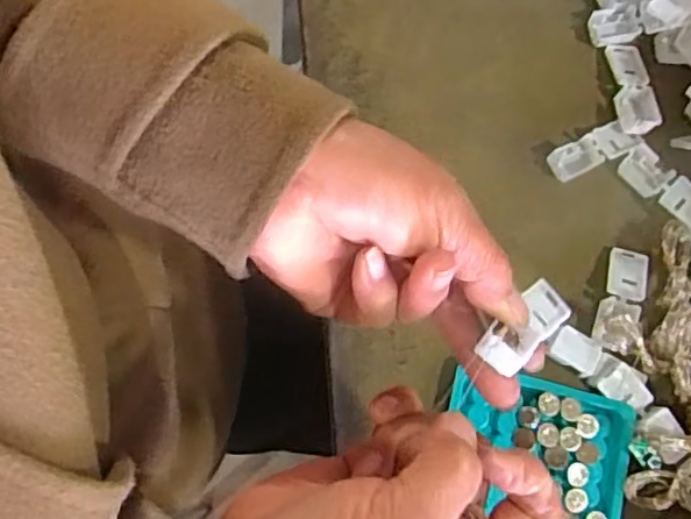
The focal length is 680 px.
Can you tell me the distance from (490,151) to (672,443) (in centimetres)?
17.4

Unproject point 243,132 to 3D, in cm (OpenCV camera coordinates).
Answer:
(-3.4, -4.2, 22.6)

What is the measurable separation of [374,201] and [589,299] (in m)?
0.18

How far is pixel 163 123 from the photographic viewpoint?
0.23 meters

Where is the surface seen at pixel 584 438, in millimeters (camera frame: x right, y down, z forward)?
(118, 88, 337)

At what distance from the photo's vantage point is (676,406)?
340 millimetres

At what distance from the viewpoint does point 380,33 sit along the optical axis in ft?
1.25

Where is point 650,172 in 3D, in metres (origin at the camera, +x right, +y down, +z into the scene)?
(0.166, -0.047, 0.373)

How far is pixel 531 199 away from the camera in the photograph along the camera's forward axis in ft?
1.22

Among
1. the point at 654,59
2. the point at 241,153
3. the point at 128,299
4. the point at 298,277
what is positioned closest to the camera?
the point at 241,153

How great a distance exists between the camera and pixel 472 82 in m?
0.38

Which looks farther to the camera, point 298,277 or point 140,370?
point 140,370

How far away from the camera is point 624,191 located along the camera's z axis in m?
0.38

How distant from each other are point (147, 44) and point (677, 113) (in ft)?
0.98

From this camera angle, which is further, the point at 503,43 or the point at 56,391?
the point at 503,43

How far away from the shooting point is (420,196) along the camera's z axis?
238 millimetres

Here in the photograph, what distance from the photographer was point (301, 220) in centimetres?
23.4

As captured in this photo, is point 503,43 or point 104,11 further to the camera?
point 503,43

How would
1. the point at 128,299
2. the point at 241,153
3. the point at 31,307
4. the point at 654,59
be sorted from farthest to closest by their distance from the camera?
the point at 654,59, the point at 128,299, the point at 241,153, the point at 31,307

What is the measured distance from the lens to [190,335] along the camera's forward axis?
443 millimetres

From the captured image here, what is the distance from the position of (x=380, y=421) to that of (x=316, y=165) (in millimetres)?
104

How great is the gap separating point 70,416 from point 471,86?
0.27m

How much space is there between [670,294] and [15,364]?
0.31 meters
